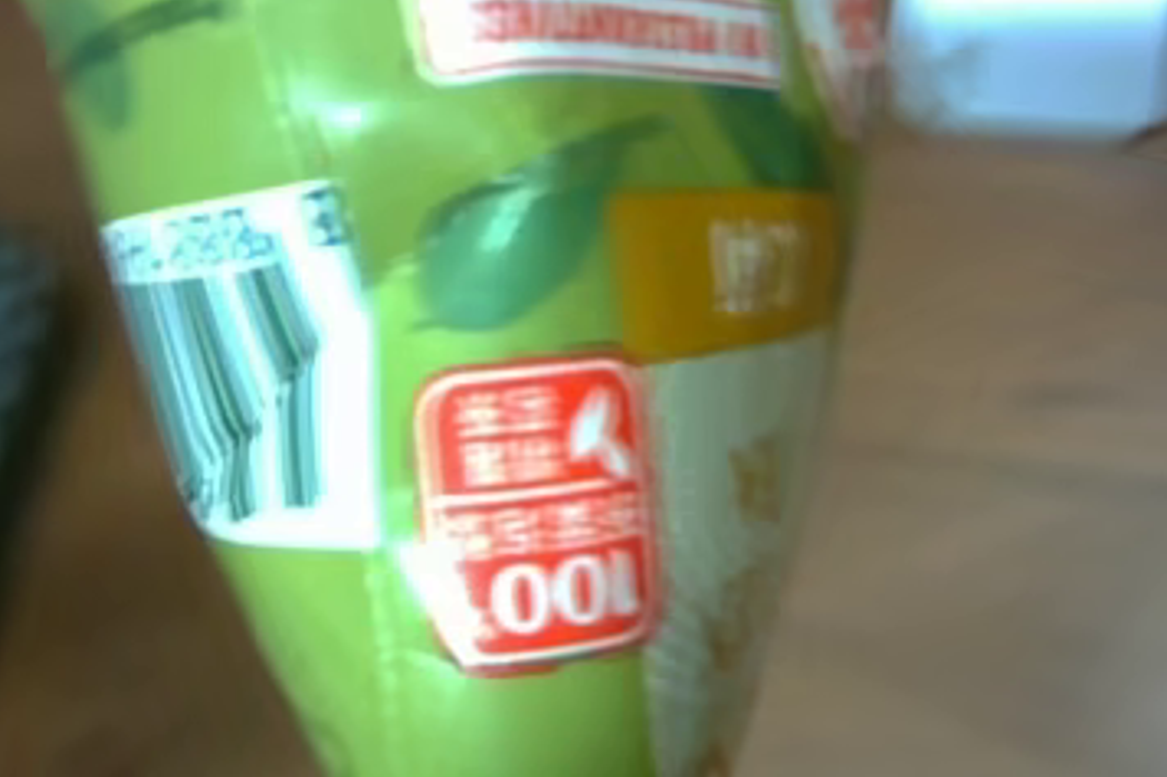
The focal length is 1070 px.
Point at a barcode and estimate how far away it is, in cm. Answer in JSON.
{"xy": [231, 270], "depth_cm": 6.0}
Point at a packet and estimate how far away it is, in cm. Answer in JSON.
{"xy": [473, 162], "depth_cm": 5.7}
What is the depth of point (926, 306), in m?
0.393
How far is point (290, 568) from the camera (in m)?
0.063
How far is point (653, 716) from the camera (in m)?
0.064
